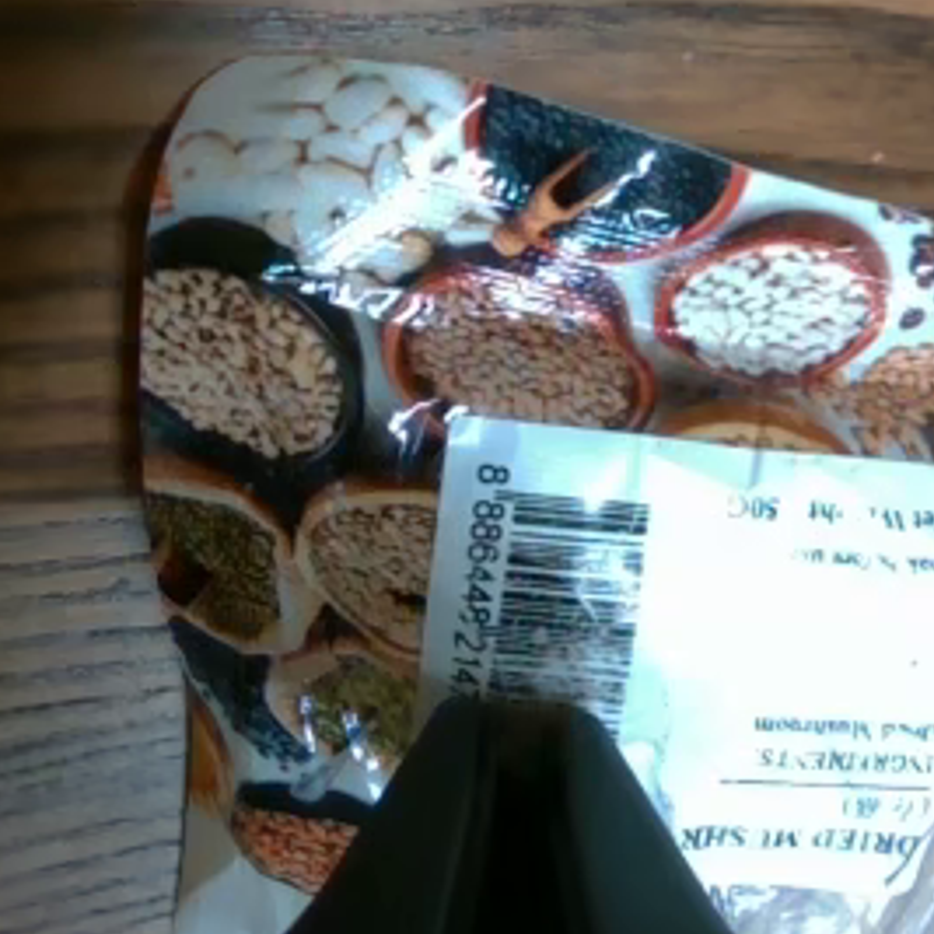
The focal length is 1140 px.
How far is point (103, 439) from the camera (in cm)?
10.3
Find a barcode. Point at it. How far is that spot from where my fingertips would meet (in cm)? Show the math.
Where the fingertips would meet: pixel (507, 761), depth: about 9.5 cm
Barcode: pixel (564, 631), depth: about 9.9 cm
Ahead = object depth - fingertip depth = 9.9 - 9.5 = 0.4 cm
Right of the fingertips: about 0.5 cm
Down from the fingertips: about -1.0 cm
Total distance = sqrt(ahead^2 + right^2 + down^2) = sqrt(0.4^2 + 0.5^2 + (-1.0)^2) = 1.2 cm
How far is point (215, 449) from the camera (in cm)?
10.2
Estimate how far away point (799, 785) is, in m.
0.102
